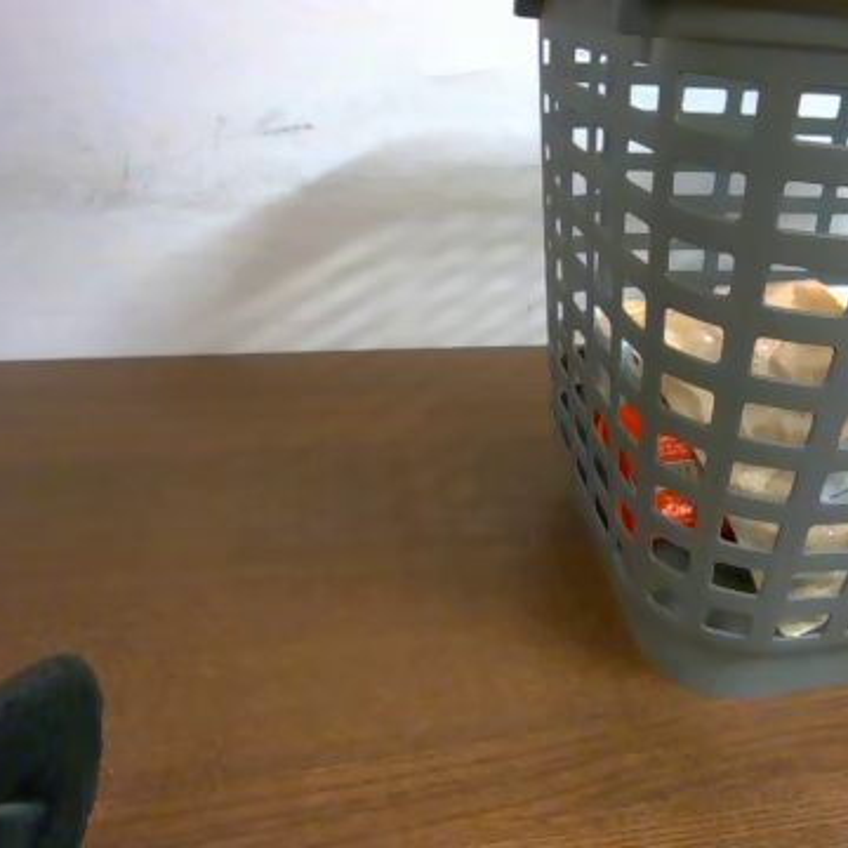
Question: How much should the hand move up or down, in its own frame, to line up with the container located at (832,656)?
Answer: 16.2 centimetres down

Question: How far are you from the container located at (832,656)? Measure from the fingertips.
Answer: 27.7 centimetres

